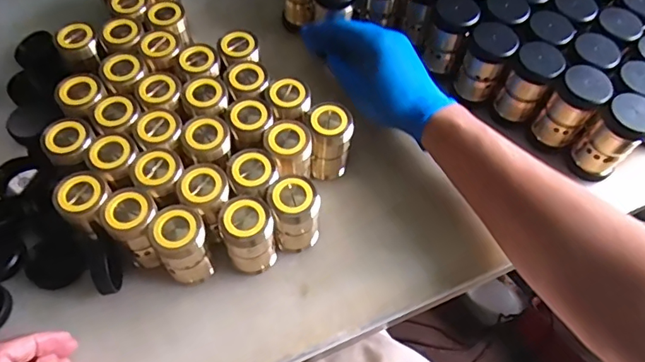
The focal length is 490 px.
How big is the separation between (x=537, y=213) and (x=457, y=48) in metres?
0.22

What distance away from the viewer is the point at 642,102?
1.398 ft

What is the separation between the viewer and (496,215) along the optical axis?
404 mm

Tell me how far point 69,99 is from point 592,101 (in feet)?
1.50

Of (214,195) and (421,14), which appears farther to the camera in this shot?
(421,14)

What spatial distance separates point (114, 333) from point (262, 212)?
0.514ft

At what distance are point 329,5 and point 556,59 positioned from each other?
0.22 meters

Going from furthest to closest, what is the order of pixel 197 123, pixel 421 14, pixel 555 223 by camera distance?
pixel 421 14 > pixel 197 123 > pixel 555 223

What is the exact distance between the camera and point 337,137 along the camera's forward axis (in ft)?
1.42

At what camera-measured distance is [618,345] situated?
1.093 feet

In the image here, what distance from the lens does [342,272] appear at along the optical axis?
0.43 metres

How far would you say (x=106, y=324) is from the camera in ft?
1.29

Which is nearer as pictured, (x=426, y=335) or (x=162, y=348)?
(x=162, y=348)

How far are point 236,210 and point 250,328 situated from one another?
10.6cm

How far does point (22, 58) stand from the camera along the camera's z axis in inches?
20.34

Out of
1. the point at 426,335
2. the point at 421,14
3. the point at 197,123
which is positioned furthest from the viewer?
the point at 426,335

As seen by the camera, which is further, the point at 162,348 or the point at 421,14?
the point at 421,14

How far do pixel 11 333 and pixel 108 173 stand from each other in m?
0.14

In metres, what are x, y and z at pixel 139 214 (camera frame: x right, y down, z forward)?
(-0.140, 0.026, 0.375)

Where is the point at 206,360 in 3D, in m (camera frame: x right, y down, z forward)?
(-0.093, 0.144, 0.391)

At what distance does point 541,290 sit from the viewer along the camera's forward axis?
38.8 cm

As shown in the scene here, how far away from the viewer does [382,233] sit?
1.489 ft

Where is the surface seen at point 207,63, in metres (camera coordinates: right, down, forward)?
(-0.106, -0.109, 0.453)
